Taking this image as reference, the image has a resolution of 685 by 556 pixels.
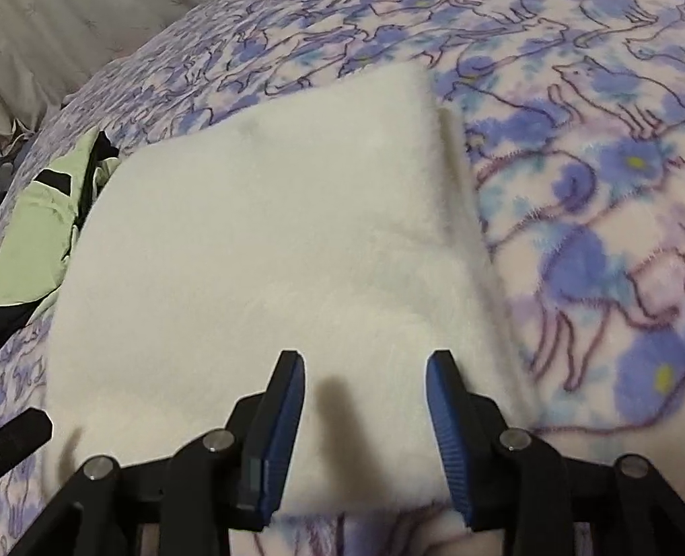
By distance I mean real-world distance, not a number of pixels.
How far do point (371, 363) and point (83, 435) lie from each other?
15.9 cm

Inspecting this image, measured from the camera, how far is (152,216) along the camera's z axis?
0.245 meters

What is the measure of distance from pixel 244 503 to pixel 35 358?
0.460m

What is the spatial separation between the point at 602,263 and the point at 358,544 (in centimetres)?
17.0

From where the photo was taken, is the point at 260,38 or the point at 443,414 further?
the point at 260,38

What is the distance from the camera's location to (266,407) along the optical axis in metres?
0.095

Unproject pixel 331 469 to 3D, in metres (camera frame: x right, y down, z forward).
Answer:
(-0.004, 0.066, 0.132)

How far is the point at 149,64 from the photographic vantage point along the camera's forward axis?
2.553ft

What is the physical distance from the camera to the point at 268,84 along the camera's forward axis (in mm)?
431

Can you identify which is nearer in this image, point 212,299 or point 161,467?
point 161,467

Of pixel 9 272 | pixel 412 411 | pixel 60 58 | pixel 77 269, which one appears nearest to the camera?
pixel 412 411

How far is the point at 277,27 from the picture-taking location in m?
0.525

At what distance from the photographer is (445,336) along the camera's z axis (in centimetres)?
13.7

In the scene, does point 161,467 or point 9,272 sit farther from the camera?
point 9,272

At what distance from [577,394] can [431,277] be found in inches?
3.25

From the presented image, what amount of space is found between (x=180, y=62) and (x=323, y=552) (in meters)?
0.760

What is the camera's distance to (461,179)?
0.235m

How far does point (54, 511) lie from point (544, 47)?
1.266 feet

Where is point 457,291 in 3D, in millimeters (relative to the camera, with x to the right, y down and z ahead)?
(41, 5, 144)

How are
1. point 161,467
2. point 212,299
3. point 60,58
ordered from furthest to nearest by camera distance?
point 60,58
point 212,299
point 161,467

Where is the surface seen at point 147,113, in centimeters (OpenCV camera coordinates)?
(-31.6, -25.7, 57.1)

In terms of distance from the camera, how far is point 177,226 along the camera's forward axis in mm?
229

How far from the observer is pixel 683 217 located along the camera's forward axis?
5.97 inches
